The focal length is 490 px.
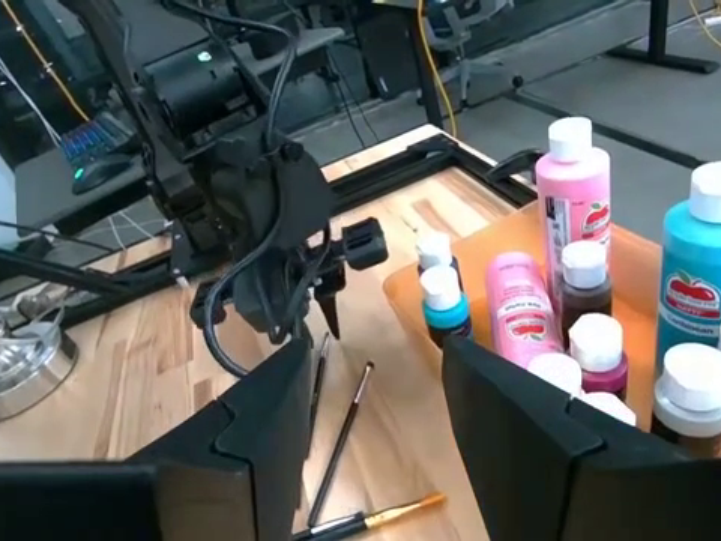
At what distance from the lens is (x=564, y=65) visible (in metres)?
3.091

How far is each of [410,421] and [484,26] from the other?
3.592 meters

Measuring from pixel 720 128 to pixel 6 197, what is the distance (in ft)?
12.727

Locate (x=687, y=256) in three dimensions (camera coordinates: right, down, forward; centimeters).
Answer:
(17.6, -0.8, 26.8)

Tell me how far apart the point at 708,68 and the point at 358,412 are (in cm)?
292.9

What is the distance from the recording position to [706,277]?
267mm

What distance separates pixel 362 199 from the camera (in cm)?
69.3

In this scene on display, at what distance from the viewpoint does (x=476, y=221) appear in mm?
578

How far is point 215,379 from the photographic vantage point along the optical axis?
48.7 cm

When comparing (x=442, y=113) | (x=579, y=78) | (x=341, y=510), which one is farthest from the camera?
(x=579, y=78)

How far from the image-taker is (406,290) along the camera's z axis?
16.92 inches

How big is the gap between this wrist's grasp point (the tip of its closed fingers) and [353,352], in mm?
360

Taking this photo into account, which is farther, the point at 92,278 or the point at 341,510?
the point at 92,278

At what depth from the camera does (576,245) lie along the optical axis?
1.103ft

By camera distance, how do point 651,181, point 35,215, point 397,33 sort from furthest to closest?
point 397,33 > point 651,181 > point 35,215

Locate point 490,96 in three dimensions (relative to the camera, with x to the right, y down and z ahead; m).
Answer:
(0.794, -1.065, 3.015)

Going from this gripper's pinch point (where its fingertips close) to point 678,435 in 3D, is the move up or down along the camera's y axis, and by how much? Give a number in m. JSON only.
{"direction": "down", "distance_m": 0.067}

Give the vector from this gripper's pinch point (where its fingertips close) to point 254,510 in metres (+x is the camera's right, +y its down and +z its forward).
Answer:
(-0.019, 0.012, -0.050)

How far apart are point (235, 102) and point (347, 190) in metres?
0.370

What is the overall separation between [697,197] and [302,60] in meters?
0.947

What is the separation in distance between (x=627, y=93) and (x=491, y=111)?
0.688m

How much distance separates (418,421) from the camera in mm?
383

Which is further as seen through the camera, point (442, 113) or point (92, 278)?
point (442, 113)

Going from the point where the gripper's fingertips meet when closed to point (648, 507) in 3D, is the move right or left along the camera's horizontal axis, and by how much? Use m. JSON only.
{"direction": "right", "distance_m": 0.022}

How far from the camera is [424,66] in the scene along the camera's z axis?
2329mm

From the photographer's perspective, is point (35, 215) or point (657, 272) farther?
point (35, 215)

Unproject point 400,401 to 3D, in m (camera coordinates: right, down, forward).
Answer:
(0.032, 0.108, 0.403)
